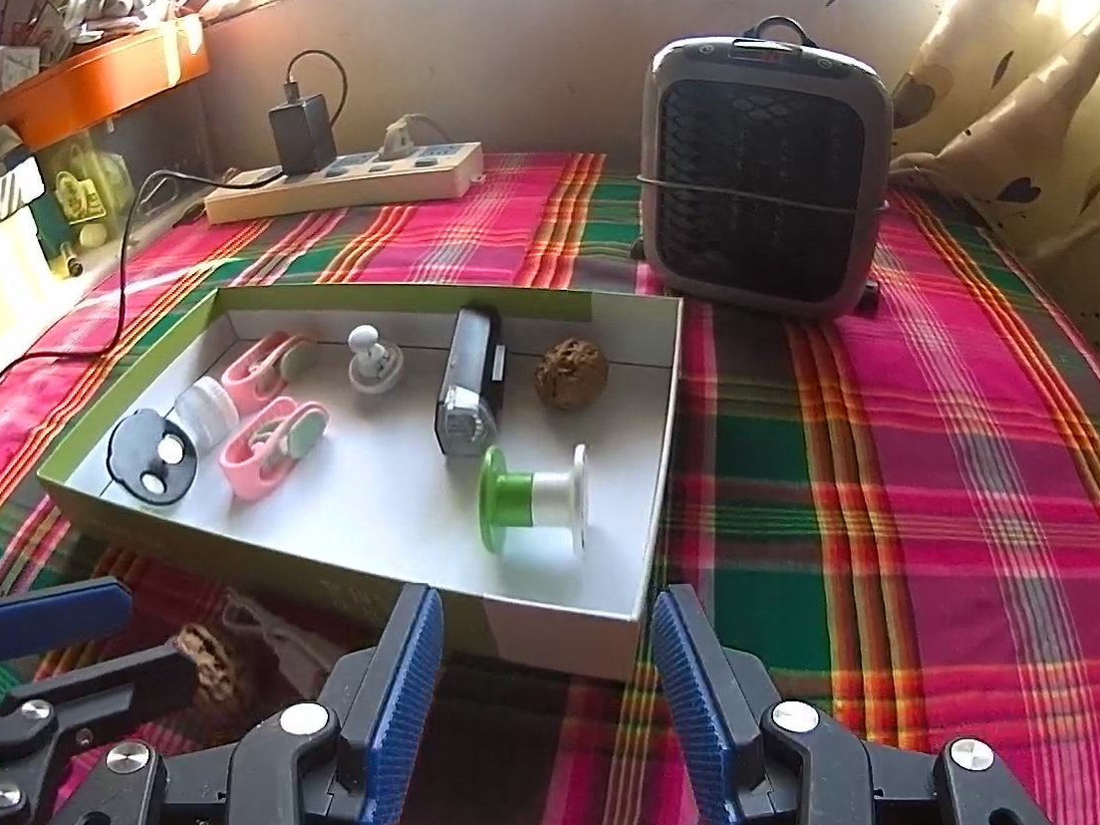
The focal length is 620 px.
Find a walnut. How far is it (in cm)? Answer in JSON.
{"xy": [572, 374], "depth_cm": 22.7}
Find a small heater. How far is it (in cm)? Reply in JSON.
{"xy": [765, 139], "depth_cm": 22.8}
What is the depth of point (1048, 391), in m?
0.24
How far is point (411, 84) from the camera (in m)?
0.54
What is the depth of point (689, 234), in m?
0.27
